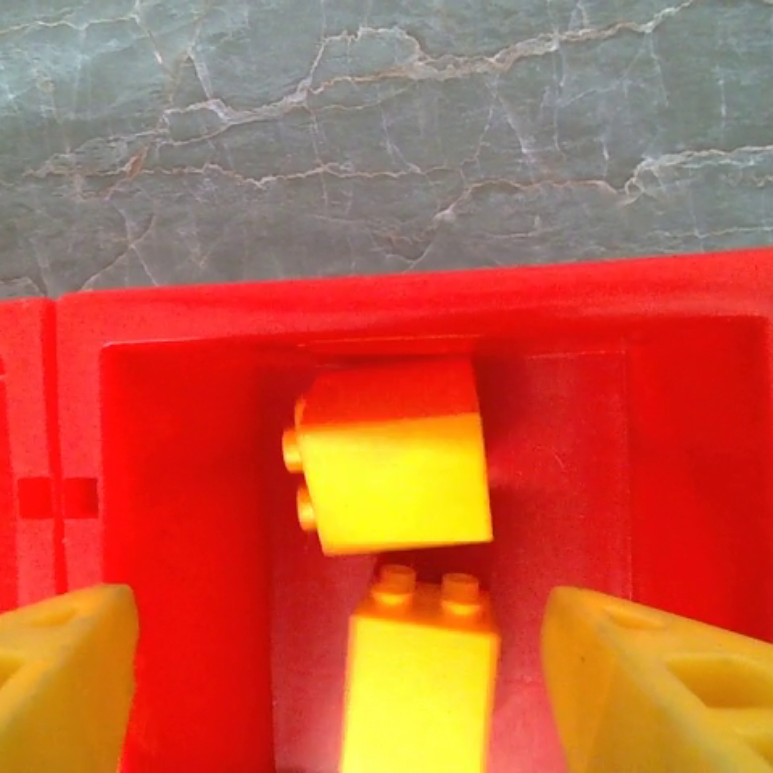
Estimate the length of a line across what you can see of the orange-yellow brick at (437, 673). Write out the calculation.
True size ~ 3.2 cm
Edge pixels: (349, 667), (495, 678)
Size in the image = sqrt((495 - 349)**2 + (678 - 667)**2) = 146 px
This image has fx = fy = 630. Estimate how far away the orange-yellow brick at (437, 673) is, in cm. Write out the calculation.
Depth = focal length * true size / size in the image = 630 * 3.2 / 146 = 13.8 cm
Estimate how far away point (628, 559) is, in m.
0.160
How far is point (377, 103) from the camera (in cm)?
17.5
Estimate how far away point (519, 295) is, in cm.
9.3
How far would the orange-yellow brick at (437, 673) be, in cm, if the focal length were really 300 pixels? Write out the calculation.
Depth = focal length * true size / size in the image = 300 * 3.2 / 146 = 6.6 cm
